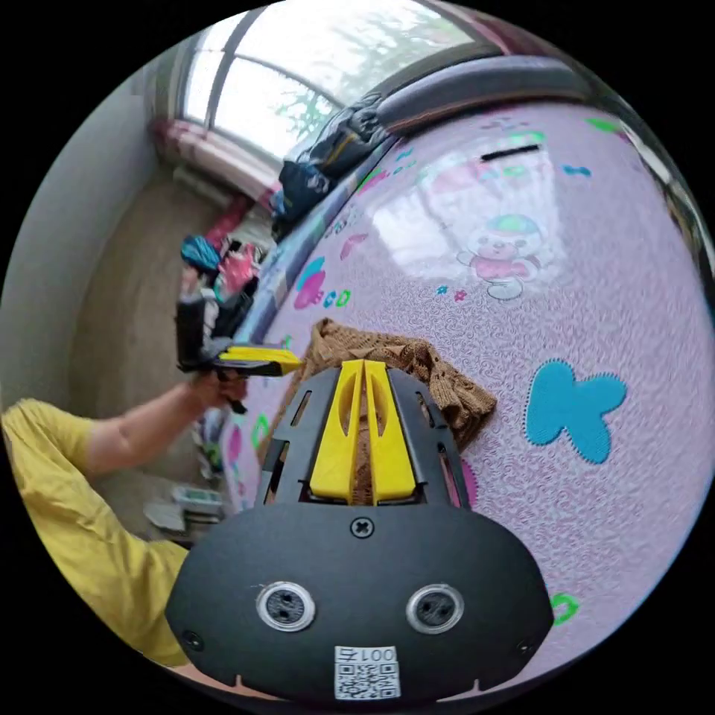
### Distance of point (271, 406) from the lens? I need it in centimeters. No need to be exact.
50

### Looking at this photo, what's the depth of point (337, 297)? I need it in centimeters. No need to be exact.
46

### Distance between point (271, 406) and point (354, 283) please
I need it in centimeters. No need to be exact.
36

